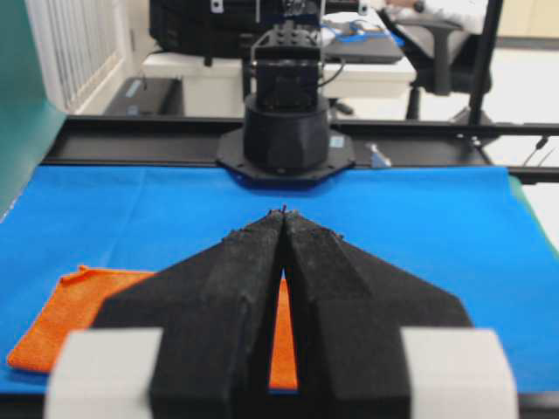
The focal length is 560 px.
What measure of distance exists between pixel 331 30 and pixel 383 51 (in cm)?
21.0

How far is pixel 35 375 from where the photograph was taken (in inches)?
3.53

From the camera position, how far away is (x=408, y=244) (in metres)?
0.143

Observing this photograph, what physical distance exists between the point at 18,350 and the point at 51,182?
765mm

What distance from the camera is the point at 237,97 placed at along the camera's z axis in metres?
1.474

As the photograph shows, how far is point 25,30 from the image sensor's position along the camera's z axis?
0.859 metres

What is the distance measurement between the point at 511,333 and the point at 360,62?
1393mm

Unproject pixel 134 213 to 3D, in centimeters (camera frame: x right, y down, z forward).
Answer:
(-17.7, 1.0, 72.9)

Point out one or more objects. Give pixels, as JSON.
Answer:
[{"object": "towel", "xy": [83, 319]}]

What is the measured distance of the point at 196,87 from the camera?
147.7 centimetres

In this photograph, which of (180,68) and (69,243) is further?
(180,68)

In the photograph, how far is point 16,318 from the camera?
0.301 feet

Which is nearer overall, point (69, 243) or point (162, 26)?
point (69, 243)

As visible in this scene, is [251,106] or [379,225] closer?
[379,225]

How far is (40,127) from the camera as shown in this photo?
88.7 cm

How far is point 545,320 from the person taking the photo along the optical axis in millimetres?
88

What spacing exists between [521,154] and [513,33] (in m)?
3.502

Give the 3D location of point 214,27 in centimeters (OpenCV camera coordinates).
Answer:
(-14.2, -45.8, 142.3)
